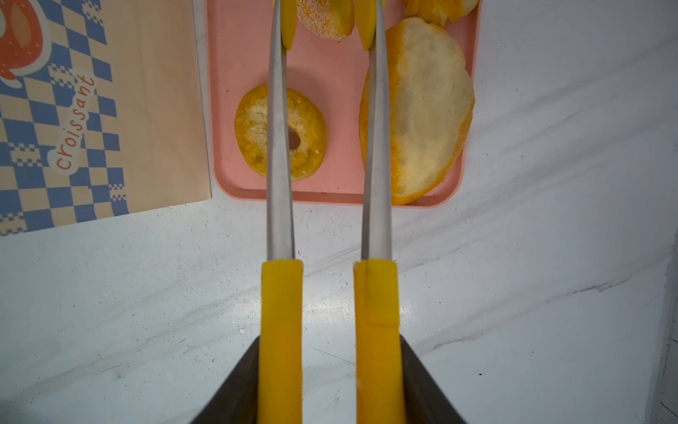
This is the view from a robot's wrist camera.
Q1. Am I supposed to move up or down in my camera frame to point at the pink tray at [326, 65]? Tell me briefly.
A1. Up from the camera's view.

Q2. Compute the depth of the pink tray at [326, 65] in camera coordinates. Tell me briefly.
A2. 9.7 inches or so.

